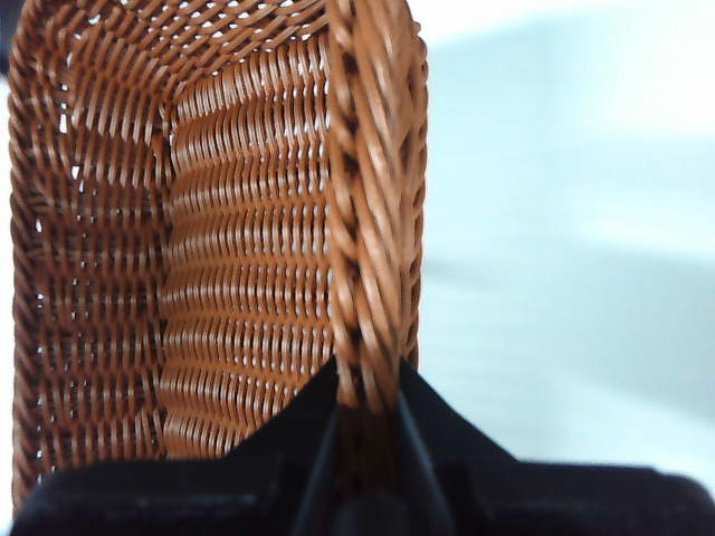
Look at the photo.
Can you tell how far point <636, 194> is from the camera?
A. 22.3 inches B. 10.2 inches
B
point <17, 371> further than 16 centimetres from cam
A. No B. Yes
B
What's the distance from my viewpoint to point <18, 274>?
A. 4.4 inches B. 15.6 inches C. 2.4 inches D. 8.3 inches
D
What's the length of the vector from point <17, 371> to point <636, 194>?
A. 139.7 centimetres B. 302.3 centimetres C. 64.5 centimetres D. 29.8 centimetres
D
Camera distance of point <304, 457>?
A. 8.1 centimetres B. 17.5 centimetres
A
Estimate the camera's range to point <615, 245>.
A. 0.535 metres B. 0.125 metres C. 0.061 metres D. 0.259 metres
D
